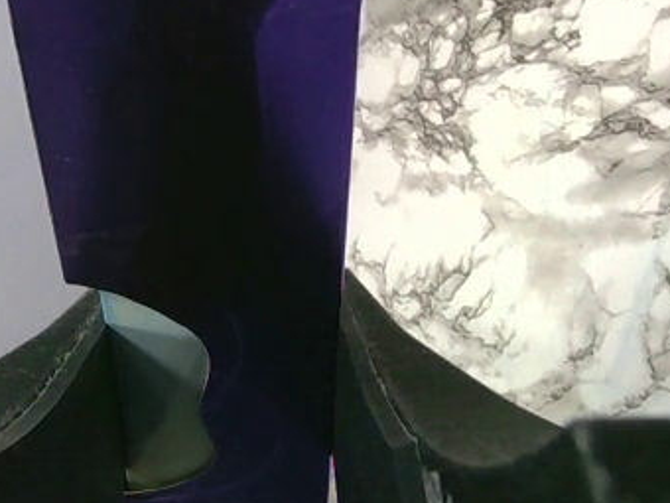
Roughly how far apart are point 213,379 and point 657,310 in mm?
245

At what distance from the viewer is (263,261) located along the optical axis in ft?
0.34

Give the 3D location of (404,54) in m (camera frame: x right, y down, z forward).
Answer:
(0.052, -0.147, 0.574)

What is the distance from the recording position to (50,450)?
0.08m

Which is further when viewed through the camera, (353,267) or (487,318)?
(353,267)

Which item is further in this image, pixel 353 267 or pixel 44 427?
pixel 353 267

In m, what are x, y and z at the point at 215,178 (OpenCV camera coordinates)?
(-0.015, -0.009, 0.096)

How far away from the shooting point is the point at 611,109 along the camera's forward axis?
0.36 metres

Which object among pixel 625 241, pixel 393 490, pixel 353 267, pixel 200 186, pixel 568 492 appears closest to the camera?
pixel 568 492

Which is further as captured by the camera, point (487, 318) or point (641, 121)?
point (487, 318)

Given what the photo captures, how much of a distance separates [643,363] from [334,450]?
221mm

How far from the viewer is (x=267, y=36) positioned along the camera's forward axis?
0.277 ft

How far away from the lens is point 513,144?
42.6 cm

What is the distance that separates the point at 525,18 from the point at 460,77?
0.202ft

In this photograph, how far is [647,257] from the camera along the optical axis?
1.067 feet

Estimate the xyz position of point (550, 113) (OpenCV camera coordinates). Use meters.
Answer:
(0.110, -0.071, 0.404)

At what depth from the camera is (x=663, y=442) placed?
0.04 meters

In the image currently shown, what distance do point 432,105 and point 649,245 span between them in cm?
22.1

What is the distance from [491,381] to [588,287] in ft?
0.24

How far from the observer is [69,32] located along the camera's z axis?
0.271 ft

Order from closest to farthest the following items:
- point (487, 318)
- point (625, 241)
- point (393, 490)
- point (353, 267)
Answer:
point (393, 490) → point (625, 241) → point (487, 318) → point (353, 267)

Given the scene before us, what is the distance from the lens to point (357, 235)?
1.857 ft
